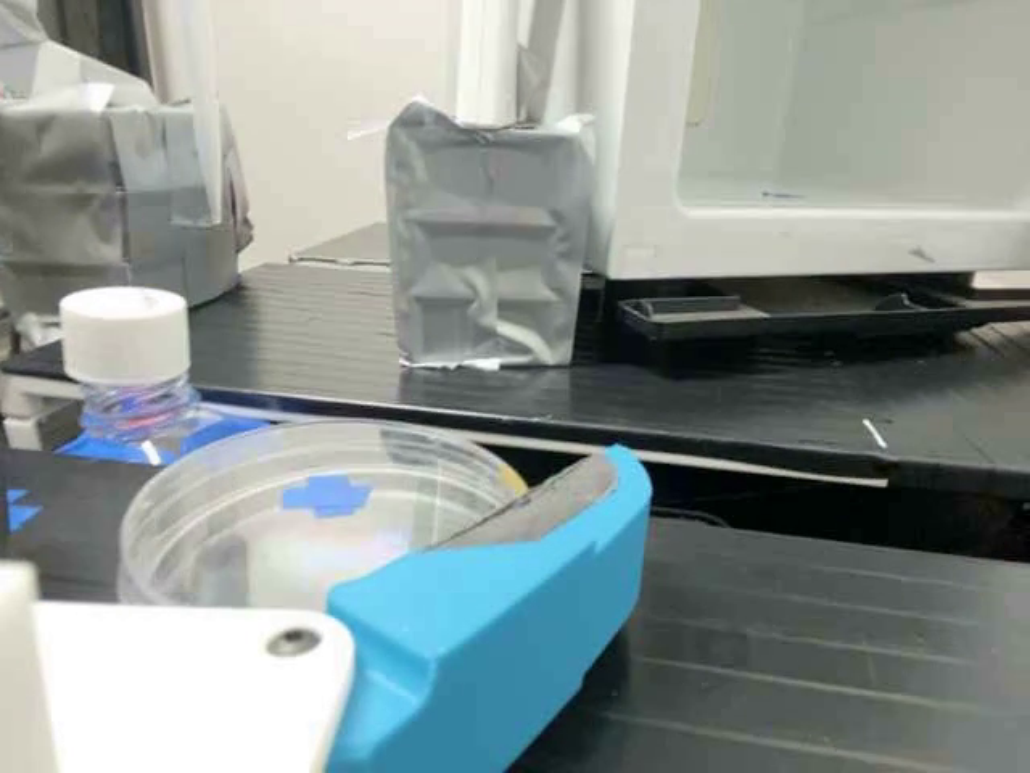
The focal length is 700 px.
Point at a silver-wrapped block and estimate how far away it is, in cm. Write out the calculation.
Position in the image: (485, 268)
Endpoints: (480, 366), (490, 128)
Apparent size = √((490 − 480)² + (366 − 128)²) = 238 px
Actual size ≈ 11.1 cm
Distance from the camera = focal length × actual size ÷ apparent size = 700 × 11.1 ÷ 238 = 32.6 cm
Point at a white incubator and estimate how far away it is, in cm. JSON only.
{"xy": [646, 145], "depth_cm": 33.4}
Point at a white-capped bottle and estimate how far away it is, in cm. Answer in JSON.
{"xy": [126, 343], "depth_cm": 24.5}
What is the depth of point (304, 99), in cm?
97.1
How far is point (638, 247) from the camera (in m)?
0.351
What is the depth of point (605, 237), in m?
0.350
